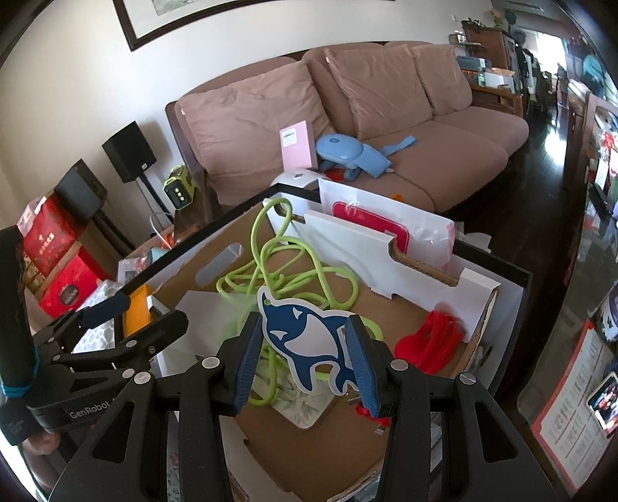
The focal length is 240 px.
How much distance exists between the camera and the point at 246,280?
25.2 cm

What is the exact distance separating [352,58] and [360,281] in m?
1.13

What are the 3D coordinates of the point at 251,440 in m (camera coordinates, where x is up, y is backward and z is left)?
(-0.135, -0.132, 0.038)

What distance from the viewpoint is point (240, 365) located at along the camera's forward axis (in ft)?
0.25

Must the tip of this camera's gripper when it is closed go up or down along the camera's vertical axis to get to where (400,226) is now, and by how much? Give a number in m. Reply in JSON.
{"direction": "up", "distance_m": 0.062}

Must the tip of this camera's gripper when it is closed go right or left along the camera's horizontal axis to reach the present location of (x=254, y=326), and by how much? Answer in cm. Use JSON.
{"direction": "left", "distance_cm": 2.3}

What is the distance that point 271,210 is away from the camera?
25.9cm

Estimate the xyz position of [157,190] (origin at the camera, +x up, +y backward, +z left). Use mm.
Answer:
(328, -986, 724)

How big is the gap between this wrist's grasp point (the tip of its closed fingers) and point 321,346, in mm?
18

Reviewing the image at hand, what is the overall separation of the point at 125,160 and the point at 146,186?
0.18 meters

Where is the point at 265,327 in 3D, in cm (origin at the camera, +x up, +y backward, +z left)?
(-3.8, -12.2, 2.0)

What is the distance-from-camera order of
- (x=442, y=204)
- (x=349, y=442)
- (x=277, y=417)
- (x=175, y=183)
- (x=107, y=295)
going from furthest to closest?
1. (x=442, y=204)
2. (x=175, y=183)
3. (x=107, y=295)
4. (x=277, y=417)
5. (x=349, y=442)

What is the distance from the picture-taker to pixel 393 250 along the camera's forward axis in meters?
0.15

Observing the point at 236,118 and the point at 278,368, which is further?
the point at 236,118

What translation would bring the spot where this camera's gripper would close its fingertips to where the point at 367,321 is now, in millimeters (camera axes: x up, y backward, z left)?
(-9, -28, -44)

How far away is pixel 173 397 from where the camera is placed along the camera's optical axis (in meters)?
0.06

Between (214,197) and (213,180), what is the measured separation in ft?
0.34

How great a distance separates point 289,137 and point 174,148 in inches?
23.93

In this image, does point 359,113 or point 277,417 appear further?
point 359,113

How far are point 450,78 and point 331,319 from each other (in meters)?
1.66

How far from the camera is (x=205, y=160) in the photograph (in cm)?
76.5

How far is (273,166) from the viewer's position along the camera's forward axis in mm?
783

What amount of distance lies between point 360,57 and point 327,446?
4.261 ft

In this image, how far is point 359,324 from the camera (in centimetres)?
10.2

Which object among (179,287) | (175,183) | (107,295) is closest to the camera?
(179,287)

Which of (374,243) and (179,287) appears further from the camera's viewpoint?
(179,287)

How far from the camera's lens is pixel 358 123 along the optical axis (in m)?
0.93
